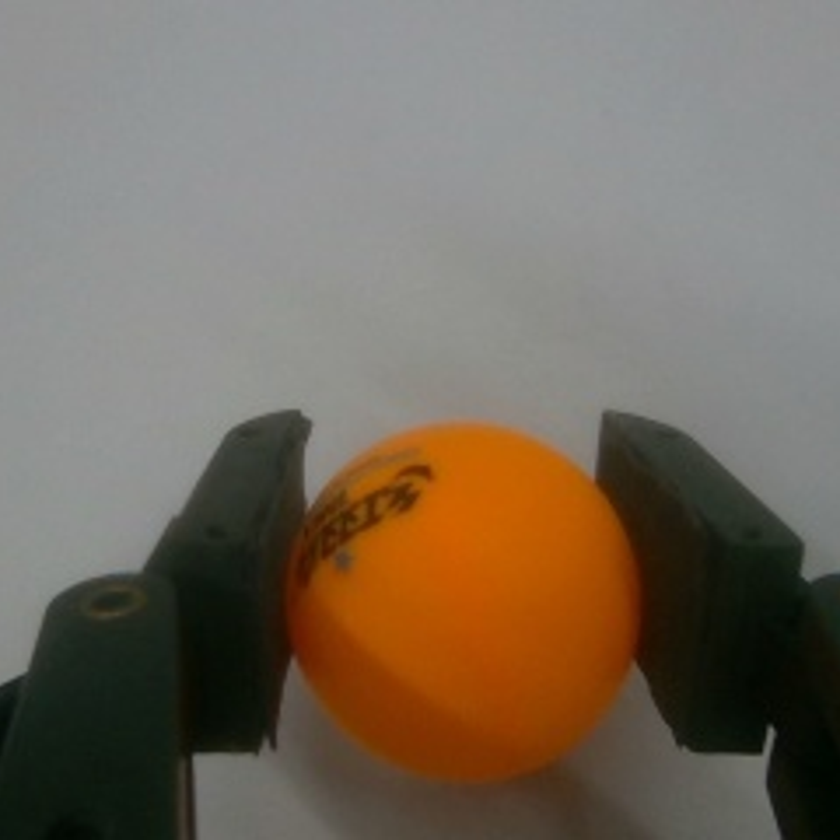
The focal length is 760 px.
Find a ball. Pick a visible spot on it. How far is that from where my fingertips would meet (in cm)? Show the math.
Where the fingertips would meet: at (443, 464), depth ~ 11.2 cm
Ball: at (463, 593), depth ~ 6.7 cm
Forward = object depth - fingertip depth = 6.7 - 11.2 = -4.5 cm
Right of the fingertips ~ -0.2 cm
Down from the fingertips ~ 0.9 cm
Distance = sqrt(forward**2 + right**2 + down**2) = sqrt((-4.5)**2 + (-0.2)**2 + 0.9**2) = 4.6 cm
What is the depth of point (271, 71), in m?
0.201
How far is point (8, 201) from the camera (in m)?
0.179
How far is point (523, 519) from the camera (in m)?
0.070
